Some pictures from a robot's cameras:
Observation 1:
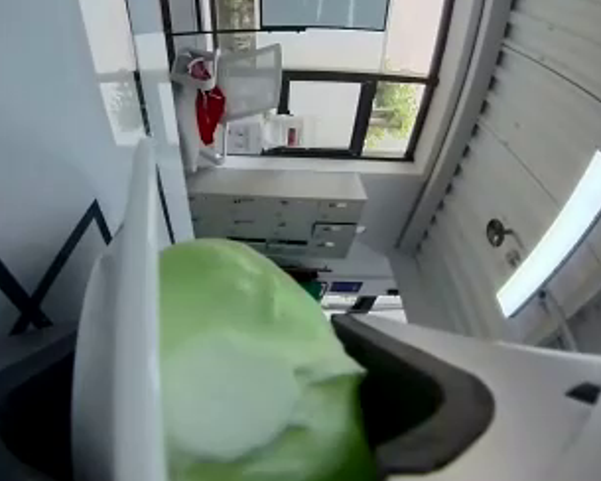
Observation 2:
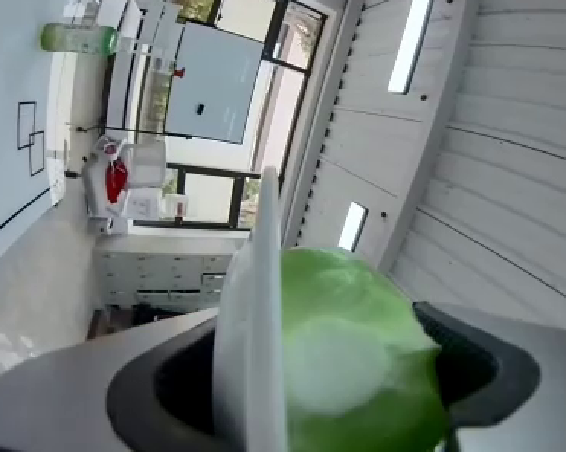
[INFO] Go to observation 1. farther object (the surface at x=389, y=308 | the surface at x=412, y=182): The surface at x=389, y=308
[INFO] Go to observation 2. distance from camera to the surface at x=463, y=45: 1.06 metres
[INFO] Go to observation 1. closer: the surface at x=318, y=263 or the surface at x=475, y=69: The surface at x=475, y=69
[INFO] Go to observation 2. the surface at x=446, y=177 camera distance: 1.43 metres
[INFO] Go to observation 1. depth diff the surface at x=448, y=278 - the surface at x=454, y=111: 0.61 metres
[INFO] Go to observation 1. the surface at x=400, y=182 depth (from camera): 3.27 metres
